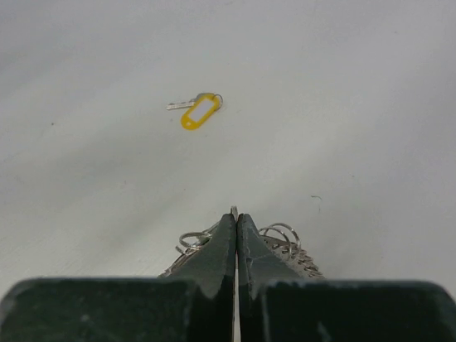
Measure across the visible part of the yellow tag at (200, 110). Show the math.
Real size ≈ 4.9 cm
Endpoints: (184, 127), (216, 95)
Apparent size = √((216 − 184)² + (127 − 95)²) = 45 px
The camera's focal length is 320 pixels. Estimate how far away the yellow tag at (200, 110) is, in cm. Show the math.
Depth = focal length × real size ÷ apparent size = 320 × 4.9 ÷ 45 = 34.8 cm
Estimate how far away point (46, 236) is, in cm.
28.1
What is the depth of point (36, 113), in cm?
34.8
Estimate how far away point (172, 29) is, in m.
0.403
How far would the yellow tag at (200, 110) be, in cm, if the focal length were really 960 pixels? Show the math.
Depth = focal length × real size ÷ apparent size = 960 × 4.9 ÷ 45 = 104.5 cm
